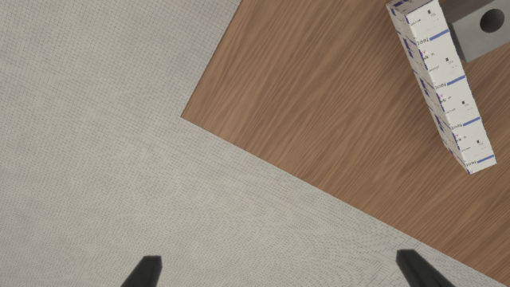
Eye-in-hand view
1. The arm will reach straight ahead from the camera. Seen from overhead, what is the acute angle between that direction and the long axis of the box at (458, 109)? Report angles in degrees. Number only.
34
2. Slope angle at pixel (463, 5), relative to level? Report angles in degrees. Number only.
90
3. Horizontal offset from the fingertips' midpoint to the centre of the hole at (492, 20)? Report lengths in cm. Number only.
23.2
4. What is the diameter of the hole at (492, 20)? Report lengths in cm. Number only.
2.5
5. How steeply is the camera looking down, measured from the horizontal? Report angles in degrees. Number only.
63
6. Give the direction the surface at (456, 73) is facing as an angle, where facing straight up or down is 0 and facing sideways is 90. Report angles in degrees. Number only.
0
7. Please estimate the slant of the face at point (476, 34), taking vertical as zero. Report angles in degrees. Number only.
90
